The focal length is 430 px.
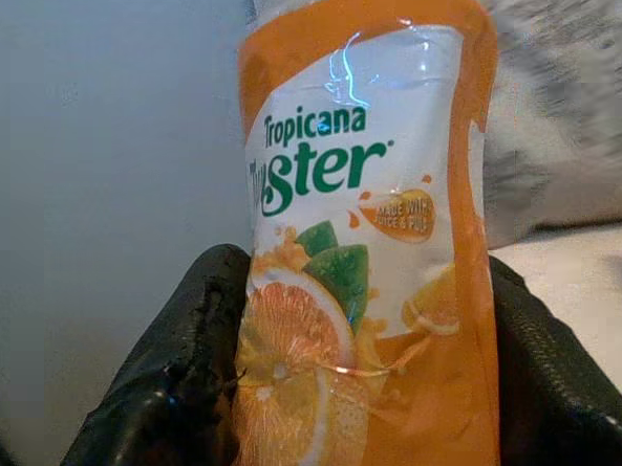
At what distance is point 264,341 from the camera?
6.8 cm

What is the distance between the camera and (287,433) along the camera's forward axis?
63 mm

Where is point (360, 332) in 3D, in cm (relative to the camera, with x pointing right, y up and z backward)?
(0.7, -1.5, -6.3)

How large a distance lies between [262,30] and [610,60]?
0.551m

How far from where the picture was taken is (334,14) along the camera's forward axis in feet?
0.229

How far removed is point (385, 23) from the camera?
6.8 cm

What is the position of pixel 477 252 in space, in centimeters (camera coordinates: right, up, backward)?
(2.7, -0.3, -6.8)

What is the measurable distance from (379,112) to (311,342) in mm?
37

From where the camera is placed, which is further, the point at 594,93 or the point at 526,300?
the point at 594,93

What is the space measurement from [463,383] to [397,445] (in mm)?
13

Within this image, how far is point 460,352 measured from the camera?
0.064 metres

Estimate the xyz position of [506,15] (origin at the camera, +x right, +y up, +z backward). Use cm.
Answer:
(21.5, 24.0, -46.4)

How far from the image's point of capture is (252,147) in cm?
7.9

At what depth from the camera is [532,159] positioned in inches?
19.38

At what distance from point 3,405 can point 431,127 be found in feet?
3.454

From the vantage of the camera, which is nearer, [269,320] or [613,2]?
[269,320]

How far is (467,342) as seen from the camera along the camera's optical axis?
0.213 feet

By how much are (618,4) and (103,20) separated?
2.074 feet

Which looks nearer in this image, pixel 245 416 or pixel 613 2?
pixel 245 416

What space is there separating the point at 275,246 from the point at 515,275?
0.044 meters

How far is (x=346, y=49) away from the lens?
6.9 centimetres
